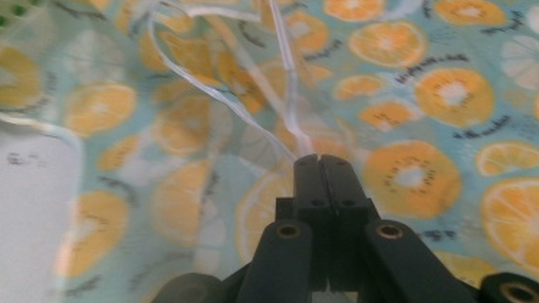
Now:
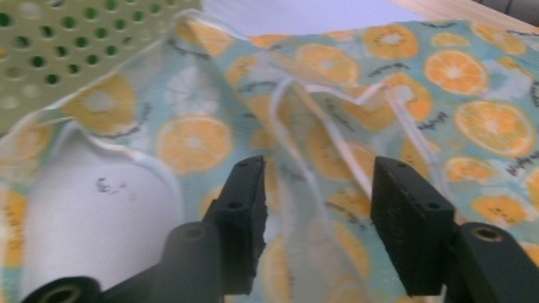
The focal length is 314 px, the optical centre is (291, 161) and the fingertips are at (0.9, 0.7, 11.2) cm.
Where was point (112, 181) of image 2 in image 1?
[25, 155]
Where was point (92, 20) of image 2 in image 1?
out of view
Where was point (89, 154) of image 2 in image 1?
[1, 132]
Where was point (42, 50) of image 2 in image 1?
out of view
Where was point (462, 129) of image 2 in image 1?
[355, 52]
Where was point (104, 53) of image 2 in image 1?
out of view
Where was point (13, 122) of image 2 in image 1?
out of view
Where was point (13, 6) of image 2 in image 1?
out of view
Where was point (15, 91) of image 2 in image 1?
out of view
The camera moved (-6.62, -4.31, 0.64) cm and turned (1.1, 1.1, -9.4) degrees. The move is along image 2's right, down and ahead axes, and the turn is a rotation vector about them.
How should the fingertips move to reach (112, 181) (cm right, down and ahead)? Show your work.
In image 1: (25, 155)
Lens distortion: small
Without the rotation = (25, 155) rotated by (-1.1, -1.1, 9.4) degrees = (19, 116)
Shift in x = 19 - 112 = -93 px
Pixels from centre = 19 - 291 = -272 px
Depth = (focal length × move right - pixels from centre × move ahead) / shift = (314 × (-6.62) - (-272) × 0.64) / (-93) = (-2078.68 - (-174.08)) / (-93) = -1904.6 / (-93) = 20.5 cm
Right of the camera = (x - centre x) × depth / focal length = (112 - 291) × 20.5 / 314 = -11.7 cm
Down from the camera = (y - centre y) × depth / focal length = (181 - 161) × 20.5 / 314 = 1.3 cm
From the fingertips = (right, down, depth) - fingertips = (-11.7, 1.3, 20.5) - (0.9, 0.7, 11.2) = (-12.6, 0.6, 9.3) cm
Between the fingers? no
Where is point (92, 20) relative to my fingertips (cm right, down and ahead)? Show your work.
In image 1: out of view, so can't triangulate
Depth ≈ 21.5 cm
Right of the camera ≈ -13.8 cm
Down from the camera ≈ -9.8 cm
From the fingertips = (right, down, depth) - fingertips = (-13.8, -9.8, 21.5) - (0.9, 0.7, 11.2) = (-14.7, -10.5, 10.3) cm
Between the fingers? no
